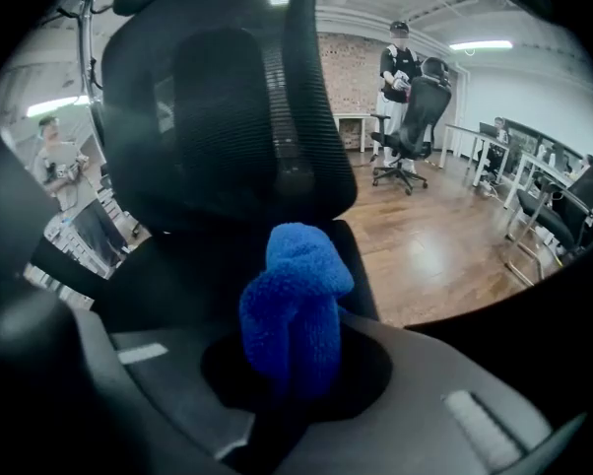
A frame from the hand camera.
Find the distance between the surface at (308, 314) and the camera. About 62 mm.
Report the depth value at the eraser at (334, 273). There isn't an eraser in this view.
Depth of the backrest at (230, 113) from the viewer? About 120 mm.
